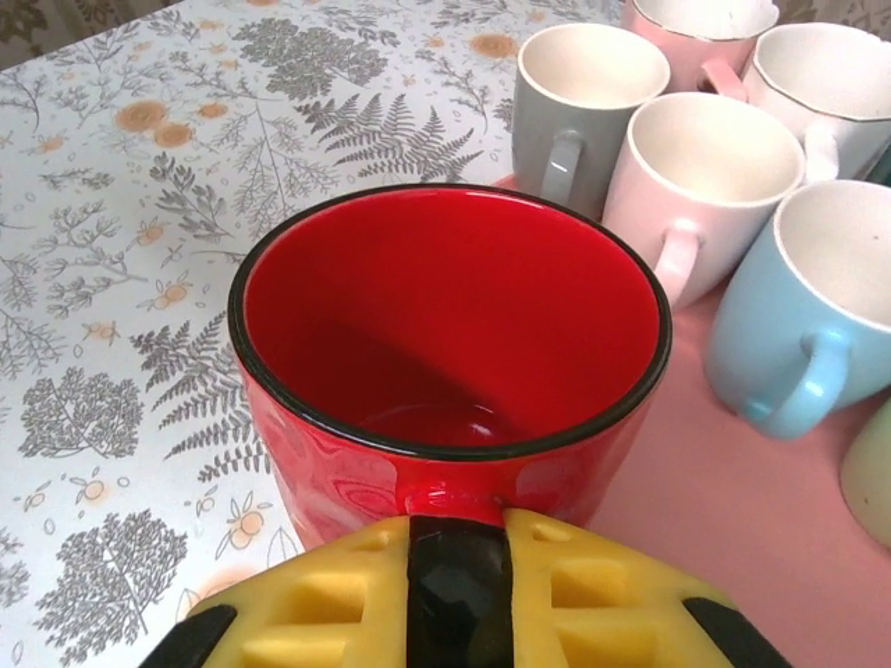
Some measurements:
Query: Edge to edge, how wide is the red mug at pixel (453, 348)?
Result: 3.1 inches
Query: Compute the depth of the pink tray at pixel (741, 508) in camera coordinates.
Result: 10.1 inches
